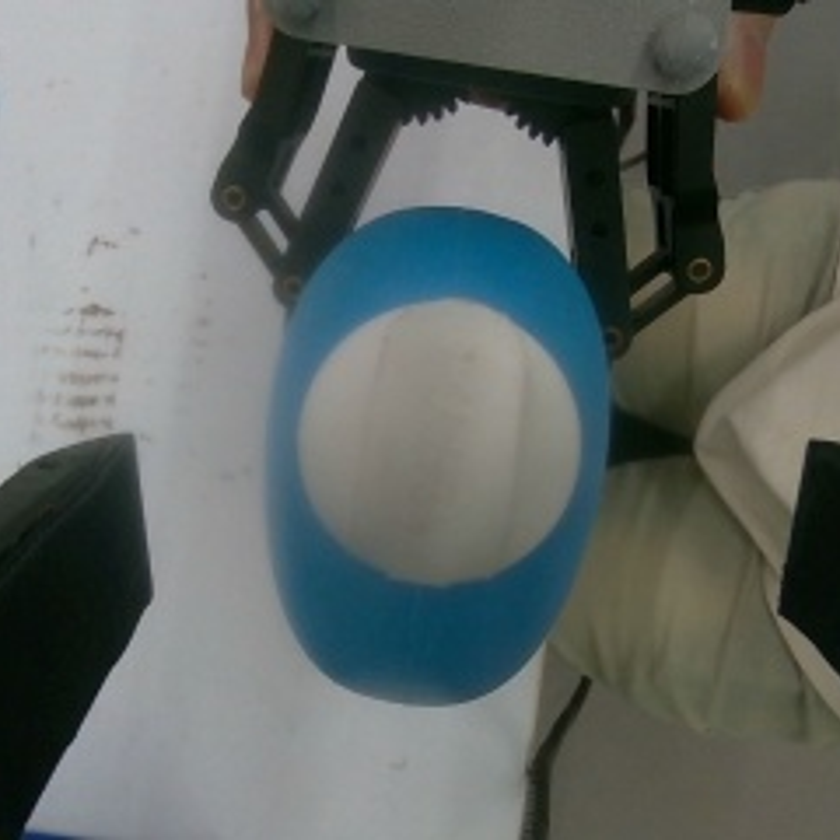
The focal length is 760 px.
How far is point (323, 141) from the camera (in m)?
0.373
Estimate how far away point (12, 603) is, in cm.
6.8
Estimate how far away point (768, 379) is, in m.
0.418
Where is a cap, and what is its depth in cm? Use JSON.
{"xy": [439, 439], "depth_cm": 9.1}
